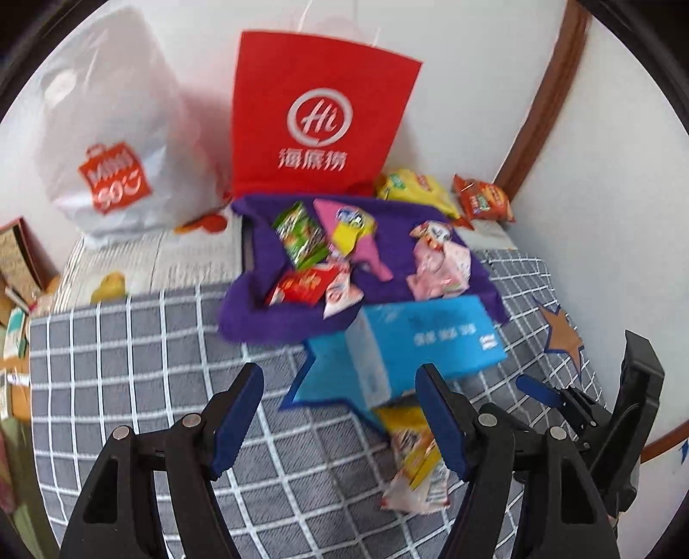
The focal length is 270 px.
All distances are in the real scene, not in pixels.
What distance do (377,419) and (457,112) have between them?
605 mm

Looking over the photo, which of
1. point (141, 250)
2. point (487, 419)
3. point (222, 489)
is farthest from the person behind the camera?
point (141, 250)

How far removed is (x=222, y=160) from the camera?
0.371m

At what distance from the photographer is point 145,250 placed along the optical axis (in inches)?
11.29

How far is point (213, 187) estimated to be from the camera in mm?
329

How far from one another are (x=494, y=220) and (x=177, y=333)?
0.701 meters

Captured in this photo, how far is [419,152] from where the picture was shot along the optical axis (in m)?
0.502

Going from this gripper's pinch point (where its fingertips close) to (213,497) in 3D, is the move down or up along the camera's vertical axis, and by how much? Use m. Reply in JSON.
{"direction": "down", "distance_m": 0.016}

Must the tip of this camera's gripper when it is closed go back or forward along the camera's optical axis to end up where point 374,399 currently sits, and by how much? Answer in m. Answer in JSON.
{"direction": "forward", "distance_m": 0.095}

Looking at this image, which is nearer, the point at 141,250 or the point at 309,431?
the point at 309,431

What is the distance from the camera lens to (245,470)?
0.587 ft

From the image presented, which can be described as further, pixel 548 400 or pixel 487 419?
pixel 548 400

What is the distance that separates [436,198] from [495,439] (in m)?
0.492

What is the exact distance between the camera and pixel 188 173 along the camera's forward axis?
0.271 metres

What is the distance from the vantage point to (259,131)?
0.277m

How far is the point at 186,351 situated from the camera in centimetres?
22.4

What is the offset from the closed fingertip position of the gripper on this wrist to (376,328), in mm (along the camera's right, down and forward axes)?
(32, -9, 97)

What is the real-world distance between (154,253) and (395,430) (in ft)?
1.156

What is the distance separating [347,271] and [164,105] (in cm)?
28.5

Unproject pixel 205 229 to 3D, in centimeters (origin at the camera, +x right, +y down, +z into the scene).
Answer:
(-19.0, -9.8, 33.3)

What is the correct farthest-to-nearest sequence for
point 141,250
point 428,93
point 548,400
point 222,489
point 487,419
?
point 428,93, point 141,250, point 548,400, point 222,489, point 487,419

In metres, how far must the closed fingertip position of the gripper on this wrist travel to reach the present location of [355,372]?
0.135

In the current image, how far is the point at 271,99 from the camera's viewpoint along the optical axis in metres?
0.245

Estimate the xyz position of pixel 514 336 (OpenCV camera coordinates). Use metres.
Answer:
(0.269, 0.057, 0.339)

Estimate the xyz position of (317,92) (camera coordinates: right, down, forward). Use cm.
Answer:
(-2.7, -25.4, 25.1)

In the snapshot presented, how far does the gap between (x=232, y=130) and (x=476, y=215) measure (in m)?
0.519
